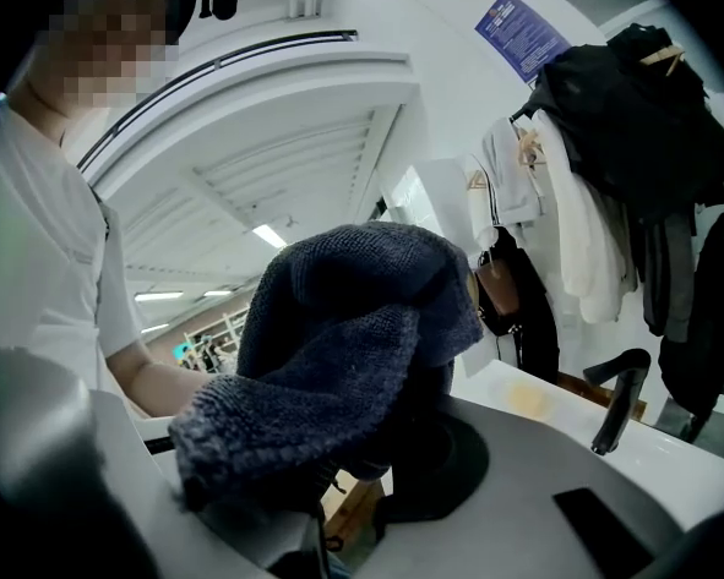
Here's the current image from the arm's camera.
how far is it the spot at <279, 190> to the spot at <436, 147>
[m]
Approx. 2.04 m.
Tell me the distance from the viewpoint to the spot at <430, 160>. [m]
Approx. 1.01 m.
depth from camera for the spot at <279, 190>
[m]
Approx. 2.26 m.
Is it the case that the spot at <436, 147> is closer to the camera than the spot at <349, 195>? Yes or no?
Yes.
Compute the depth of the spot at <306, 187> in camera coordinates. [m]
Approx. 2.51 m.
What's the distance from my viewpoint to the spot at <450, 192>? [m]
Approx. 1.02 m.
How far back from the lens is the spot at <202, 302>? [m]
Approx. 4.60 m.
